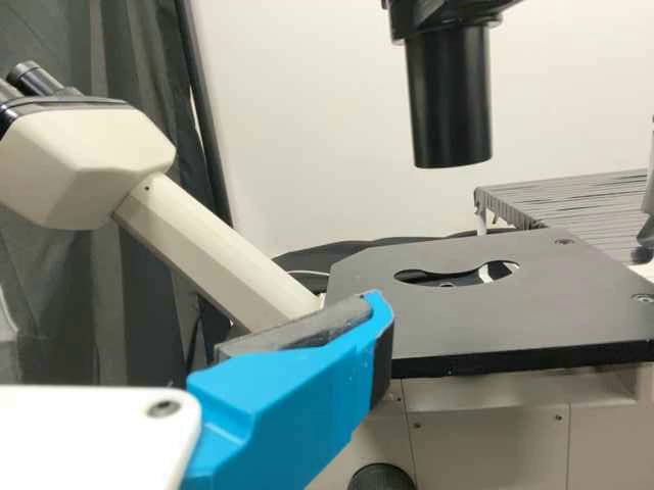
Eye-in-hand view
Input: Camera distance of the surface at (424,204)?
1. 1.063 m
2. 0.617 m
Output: 1. 1.063 m
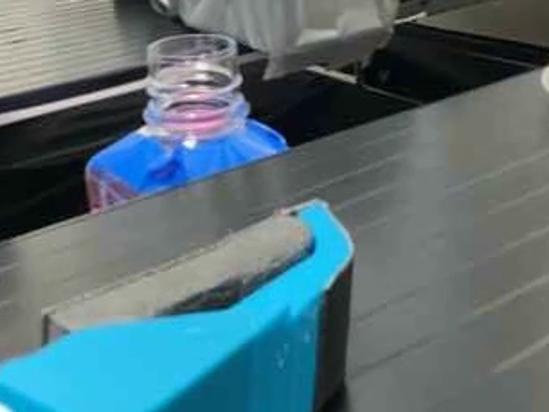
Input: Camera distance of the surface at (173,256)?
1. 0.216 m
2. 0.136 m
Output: 1. 0.216 m
